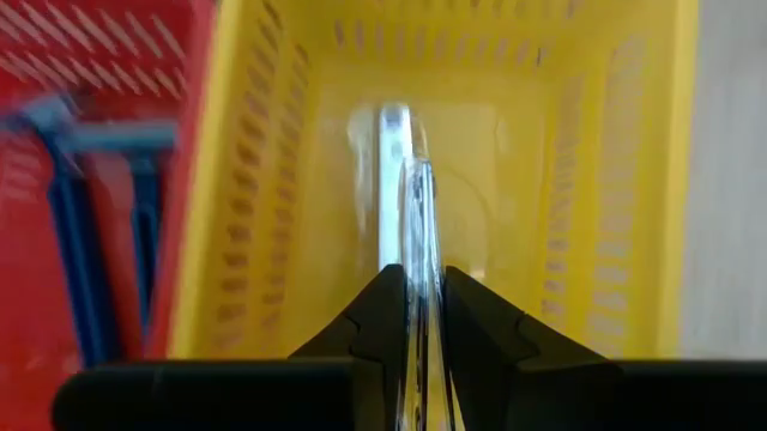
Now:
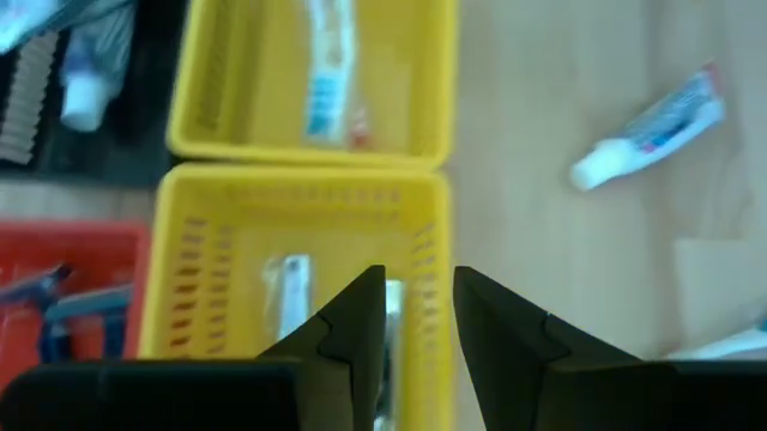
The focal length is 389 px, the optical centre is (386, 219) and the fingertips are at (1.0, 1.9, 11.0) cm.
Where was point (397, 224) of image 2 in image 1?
[540, 72]
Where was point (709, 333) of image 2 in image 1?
out of view
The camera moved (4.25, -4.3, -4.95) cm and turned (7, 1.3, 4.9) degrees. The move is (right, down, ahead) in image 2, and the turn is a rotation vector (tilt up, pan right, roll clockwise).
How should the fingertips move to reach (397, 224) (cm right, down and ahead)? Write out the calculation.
In image 1: (540, 72)
Lens distortion: small
With the camera's turn undone = (540, 72) rotated by (-7, -1.3, -4.9) degrees = (514, 114)
Shift in x = 514 - 397 = 117 px
Pixels from centre = 514 - 386 = 128 px
Depth = (focal length * move right - pixels from centre * move ahead) / shift = (389 * 4.25 - 128 * (-4.95)) / 117 = (1653.25 - (-633.6)) / 117 = 2286.85 / 117 = 19.5 cm
Right of the camera = (x - centre x) * depth / focal length = (397 - 386) * 19.5 / 389 = 0.6 cm
Down from the camera = (y - centre y) * depth / focal length = (224 - 219) * 19.5 / 389 = 0.3 cm
Offset = (right, down, depth) - fingertips = (0.6, 0.3, 19.5) - (1.0, 1.9, 11.0) = (-0.4, -1.6, 8.5) cm
Would the fingertips close on that exact spot? no
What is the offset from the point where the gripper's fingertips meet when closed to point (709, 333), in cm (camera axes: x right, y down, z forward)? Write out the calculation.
In image 1: out of view, so can't triangulate
Depth ≈ 20.0 cm
Right of the camera ≈ 16.8 cm
Down from the camera ≈ 6.0 cm
Offset = (right, down, depth) - fingertips = (16.8, 6.0, 20.0) - (1.0, 1.9, 11.0) = (15.8, 4.1, 9.0) cm
Would the fingertips close on that exact spot? no
